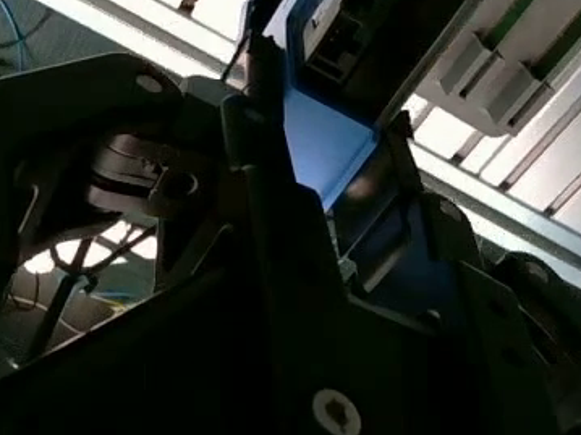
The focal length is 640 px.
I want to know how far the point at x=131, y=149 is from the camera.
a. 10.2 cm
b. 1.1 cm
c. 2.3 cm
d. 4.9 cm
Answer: a
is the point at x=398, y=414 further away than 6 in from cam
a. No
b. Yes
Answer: a
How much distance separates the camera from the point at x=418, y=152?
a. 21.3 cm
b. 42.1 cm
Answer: b
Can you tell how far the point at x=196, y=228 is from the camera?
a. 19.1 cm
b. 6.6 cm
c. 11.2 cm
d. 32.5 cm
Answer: c
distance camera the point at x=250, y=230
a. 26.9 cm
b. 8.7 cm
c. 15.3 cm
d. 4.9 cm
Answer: b
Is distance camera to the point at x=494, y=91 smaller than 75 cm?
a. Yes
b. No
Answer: a
